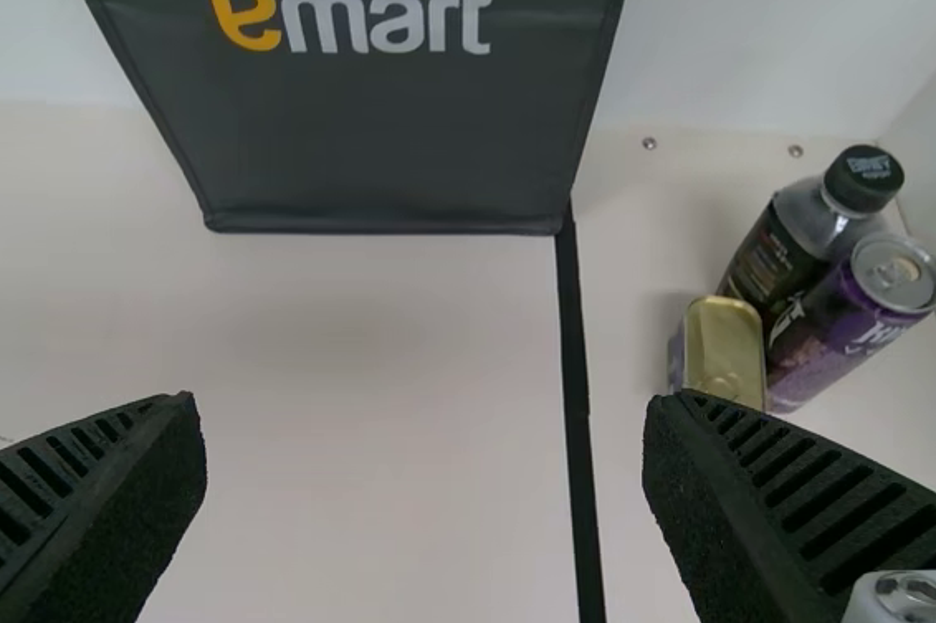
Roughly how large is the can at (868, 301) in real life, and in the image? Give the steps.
Real size ~ 13.5 cm
Edges: (767, 392), (925, 250)
Size in the image = sqrt((925 - 767)**2 + (392 - 250)**2) = 212 px
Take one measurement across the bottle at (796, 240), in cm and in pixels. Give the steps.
Real size ~ 13.5 cm
Edges: (734, 296), (890, 156)
Size in the image = sqrt((890 - 734)**2 + (296 - 156)**2) = 210 px
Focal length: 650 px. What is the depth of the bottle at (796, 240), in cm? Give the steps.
Distance from the camera = focal length * real size / size in the image = 650 * 13.5 / 210 = 41.8 cm
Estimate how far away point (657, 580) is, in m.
0.433
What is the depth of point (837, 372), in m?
0.422
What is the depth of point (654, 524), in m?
0.449
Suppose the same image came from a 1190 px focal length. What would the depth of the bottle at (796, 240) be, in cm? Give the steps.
Distance from the camera = focal length * real size / size in the image = 1190 * 13.5 / 210 = 76.5 cm
